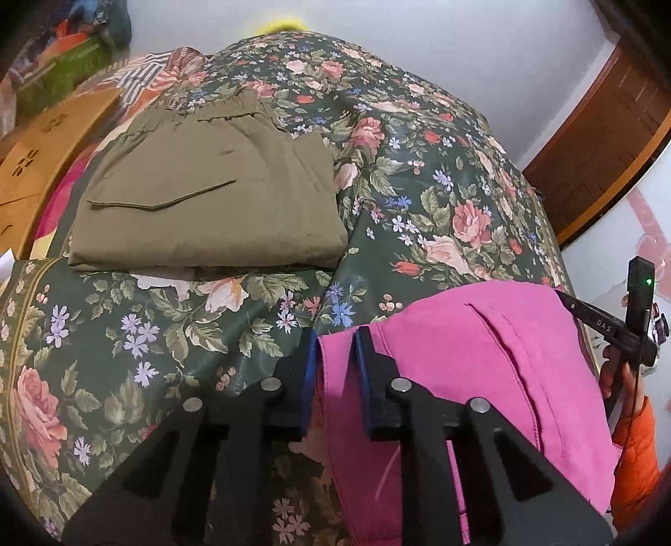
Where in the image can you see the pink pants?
(482, 361)

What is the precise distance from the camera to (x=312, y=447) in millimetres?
106

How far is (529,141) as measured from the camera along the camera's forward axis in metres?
1.56

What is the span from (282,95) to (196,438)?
41.0cm

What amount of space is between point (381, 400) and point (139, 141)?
0.26m

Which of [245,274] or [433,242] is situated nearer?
[245,274]

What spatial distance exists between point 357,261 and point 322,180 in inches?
3.41

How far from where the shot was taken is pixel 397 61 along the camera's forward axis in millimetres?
1058

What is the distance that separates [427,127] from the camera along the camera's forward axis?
28.0 centimetres

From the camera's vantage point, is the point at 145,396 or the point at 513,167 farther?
the point at 513,167

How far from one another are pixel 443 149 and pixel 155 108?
1.115 ft

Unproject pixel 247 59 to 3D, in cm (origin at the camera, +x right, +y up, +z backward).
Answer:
(-16.8, 39.6, -34.0)

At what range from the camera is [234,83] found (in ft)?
1.01

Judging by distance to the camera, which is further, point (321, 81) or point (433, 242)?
point (321, 81)

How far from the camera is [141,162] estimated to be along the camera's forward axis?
5.74 inches

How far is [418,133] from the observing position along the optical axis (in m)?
0.27

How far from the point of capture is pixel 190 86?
31.4 centimetres

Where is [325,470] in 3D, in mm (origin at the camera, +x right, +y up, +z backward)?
(-6, -99, -100)
